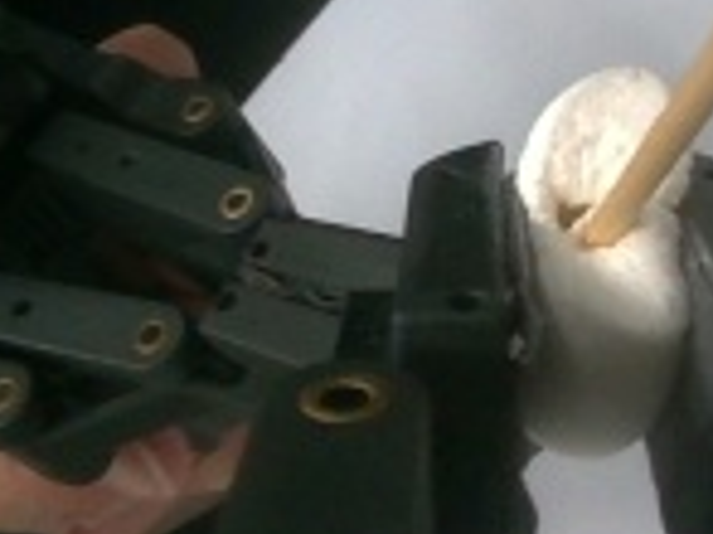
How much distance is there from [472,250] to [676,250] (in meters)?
0.019

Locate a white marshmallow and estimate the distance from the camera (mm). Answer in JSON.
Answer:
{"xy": [584, 381], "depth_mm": 89}

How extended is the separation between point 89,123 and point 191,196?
0.025 meters

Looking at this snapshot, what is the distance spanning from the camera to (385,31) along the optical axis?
0.410m

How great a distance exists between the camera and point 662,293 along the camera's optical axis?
8.7cm

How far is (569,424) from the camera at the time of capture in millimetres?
92

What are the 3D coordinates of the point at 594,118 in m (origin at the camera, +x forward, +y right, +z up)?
(0.096, 0.022, 0.014)

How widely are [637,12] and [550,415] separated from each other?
0.238 m

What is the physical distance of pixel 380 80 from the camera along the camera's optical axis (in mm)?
397

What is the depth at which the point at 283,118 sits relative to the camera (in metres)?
0.447

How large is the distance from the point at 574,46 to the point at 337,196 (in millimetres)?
110

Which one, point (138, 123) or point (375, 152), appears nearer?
point (138, 123)

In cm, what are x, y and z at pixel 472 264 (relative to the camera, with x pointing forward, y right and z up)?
(8.3, 0.9, 0.0)

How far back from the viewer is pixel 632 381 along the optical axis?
0.089 metres

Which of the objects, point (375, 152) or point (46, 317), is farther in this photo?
point (375, 152)

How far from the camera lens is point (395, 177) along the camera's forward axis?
0.364 m

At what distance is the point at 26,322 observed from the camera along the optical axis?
153 mm
